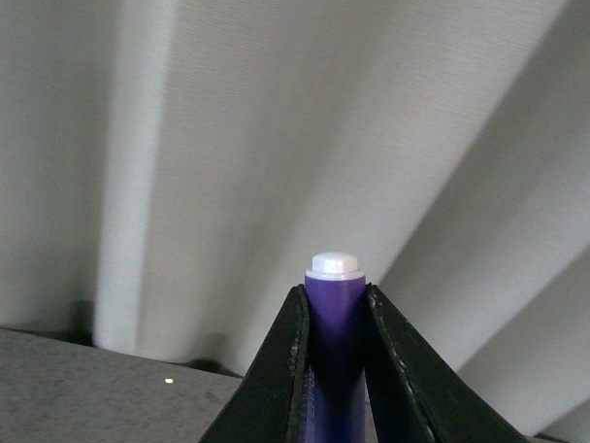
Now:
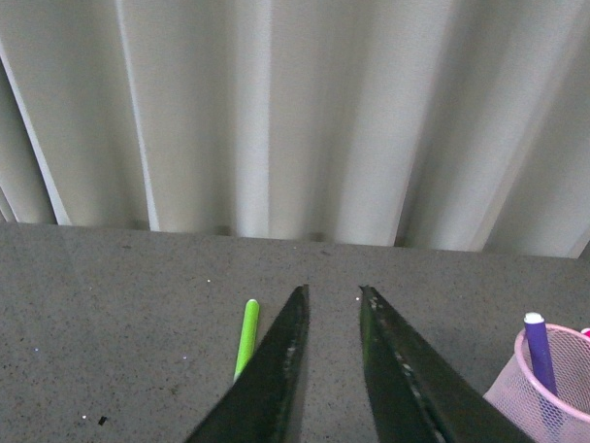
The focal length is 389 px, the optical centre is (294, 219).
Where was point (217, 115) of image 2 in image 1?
[77, 169]
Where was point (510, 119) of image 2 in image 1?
[516, 287]
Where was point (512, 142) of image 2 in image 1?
[509, 316]
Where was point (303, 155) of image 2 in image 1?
[203, 265]
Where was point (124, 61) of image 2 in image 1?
out of view
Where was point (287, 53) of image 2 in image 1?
[195, 120]
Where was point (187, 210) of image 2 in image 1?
[11, 293]
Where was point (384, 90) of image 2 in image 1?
[349, 209]
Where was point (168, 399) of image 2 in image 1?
out of view
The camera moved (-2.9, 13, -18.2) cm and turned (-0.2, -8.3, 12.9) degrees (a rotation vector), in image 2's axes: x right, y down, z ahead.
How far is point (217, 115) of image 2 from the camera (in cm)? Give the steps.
Match in image 1: (77, 169)
Lens distortion: small
Corrected for the turn = (77, 169) rotated by (0.2, 8.3, -12.9) degrees = (140, 211)
Parallax in y = 211 − 115 = 96 px
Pixels from centre = 211 − 219 = -8 px
Depth = (focal length × move down − pixels from centre × move ahead) ÷ parallax = (389 × 13 − (-8) × (-18.2)) ÷ 96 = (5057 − 145.6) ÷ 96 = 4911.4 ÷ 96 = 51.2 cm
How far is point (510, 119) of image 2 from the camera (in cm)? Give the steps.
Match in image 1: (516, 287)
Lens distortion: small
Corrected for the turn = (516, 287) rotated by (0.2, 8.3, -12.9) degrees = (609, 229)
Parallax in y = 229 − 119 = 110 px
Pixels from centre = 229 − 219 = 10 px
Depth = (focal length × move down − pixels from centre × move ahead) ÷ parallax = (389 × 13 − 10 × (-18.2)) ÷ 110 = (5057 − (-182)) ÷ 110 = 5239 ÷ 110 = 47.6 cm
